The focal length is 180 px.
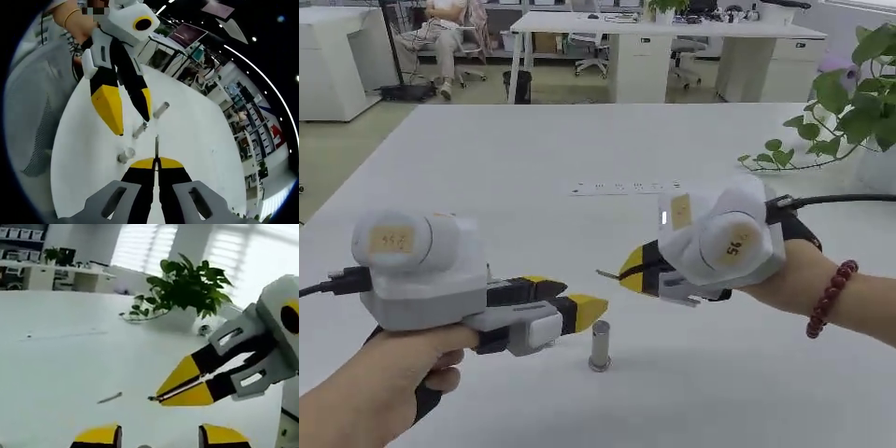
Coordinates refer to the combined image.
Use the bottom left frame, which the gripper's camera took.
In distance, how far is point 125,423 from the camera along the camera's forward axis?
265mm

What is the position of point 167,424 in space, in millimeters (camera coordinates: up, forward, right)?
(-149, 286, 30)

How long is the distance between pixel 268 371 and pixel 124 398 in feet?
0.83

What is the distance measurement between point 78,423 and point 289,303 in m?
0.29

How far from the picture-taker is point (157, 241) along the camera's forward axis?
10.361ft

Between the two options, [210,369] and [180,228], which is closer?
[210,369]

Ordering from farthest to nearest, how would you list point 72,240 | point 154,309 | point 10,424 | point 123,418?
point 72,240 → point 154,309 → point 123,418 → point 10,424

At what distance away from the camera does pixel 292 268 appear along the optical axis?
1.65m

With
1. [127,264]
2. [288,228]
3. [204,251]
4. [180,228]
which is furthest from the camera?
[127,264]

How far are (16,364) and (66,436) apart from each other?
0.655ft

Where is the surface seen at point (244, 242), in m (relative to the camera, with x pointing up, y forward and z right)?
(1.306, 2.055, 1.282)

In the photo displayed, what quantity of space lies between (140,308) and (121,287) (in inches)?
125.48

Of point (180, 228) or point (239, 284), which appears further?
point (180, 228)

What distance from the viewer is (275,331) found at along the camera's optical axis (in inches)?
5.35

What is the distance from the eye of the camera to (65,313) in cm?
66.1

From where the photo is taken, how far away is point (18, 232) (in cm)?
322.1

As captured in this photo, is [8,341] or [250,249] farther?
[250,249]

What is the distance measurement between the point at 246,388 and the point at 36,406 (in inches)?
11.20

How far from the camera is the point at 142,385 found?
0.38m

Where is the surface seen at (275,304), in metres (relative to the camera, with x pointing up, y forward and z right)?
(0.026, 0.118, 0.097)

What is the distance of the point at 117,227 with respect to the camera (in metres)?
3.94

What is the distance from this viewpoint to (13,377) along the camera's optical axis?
264 mm

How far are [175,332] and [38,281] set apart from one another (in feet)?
8.35
